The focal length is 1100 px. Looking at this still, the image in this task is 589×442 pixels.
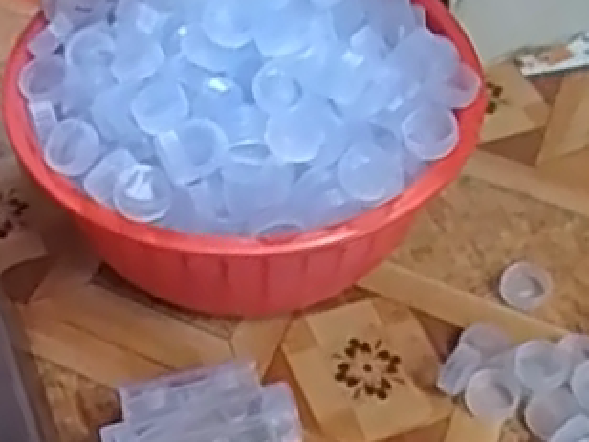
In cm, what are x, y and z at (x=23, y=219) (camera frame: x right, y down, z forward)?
(-12.0, -0.1, 48.2)

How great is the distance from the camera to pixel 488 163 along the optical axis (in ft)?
1.679

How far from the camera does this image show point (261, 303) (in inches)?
16.73

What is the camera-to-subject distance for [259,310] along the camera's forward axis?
43.2 cm

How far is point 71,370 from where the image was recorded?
1.423ft

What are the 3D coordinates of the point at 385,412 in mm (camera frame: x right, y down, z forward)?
(35, 74, 423)

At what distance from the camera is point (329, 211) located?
1.244 ft

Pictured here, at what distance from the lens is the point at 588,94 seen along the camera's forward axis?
54.7 cm

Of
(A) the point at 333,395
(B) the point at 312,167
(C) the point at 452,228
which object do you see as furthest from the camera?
(C) the point at 452,228

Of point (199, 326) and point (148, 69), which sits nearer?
point (148, 69)

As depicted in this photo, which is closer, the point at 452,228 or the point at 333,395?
the point at 333,395

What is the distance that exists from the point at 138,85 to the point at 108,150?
1.08 inches

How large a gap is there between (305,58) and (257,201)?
0.057 metres

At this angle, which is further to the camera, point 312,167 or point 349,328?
point 349,328

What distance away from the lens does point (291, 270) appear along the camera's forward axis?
0.399 m

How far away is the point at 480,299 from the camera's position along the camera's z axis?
45.7cm

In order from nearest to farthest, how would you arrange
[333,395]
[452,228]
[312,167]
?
[312,167] < [333,395] < [452,228]

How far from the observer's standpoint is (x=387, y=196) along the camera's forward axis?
0.391 m

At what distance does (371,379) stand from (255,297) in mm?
58

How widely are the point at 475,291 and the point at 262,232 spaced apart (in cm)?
12.4

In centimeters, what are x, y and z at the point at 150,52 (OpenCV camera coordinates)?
(-5.4, -6.3, 41.0)

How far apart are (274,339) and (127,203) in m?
0.097

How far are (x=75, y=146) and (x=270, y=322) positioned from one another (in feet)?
0.359
